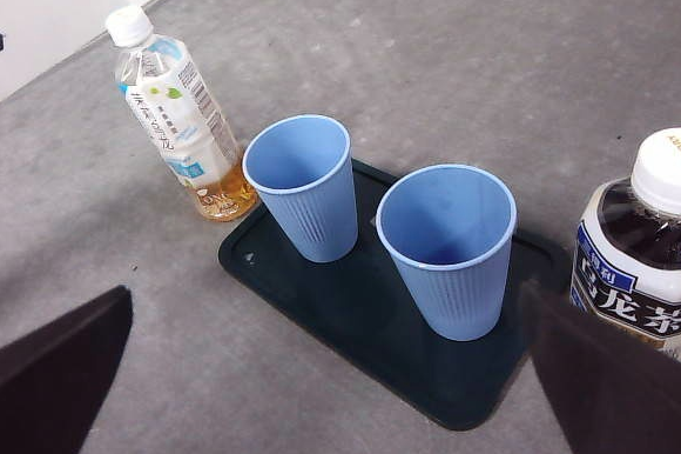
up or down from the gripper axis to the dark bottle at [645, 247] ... down
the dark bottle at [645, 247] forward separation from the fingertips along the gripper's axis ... 3.0 in
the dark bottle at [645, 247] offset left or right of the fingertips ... right: 4.8 in
